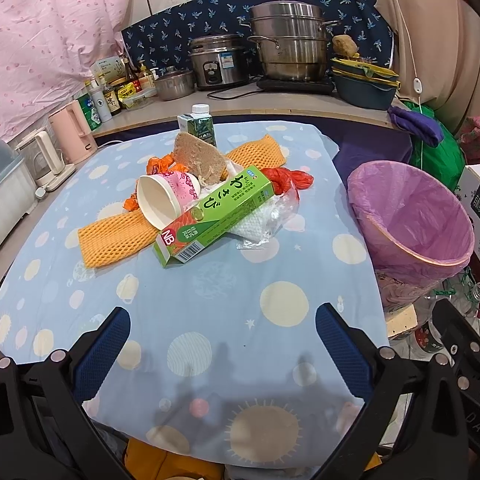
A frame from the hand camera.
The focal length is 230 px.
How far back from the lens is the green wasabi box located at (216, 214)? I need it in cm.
26.4 centimeters
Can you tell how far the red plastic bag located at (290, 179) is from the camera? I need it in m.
0.303 meters
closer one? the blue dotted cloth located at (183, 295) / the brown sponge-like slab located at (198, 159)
the blue dotted cloth
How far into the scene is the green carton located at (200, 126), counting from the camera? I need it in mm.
323 millimeters
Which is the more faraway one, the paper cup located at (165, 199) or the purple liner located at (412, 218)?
the purple liner
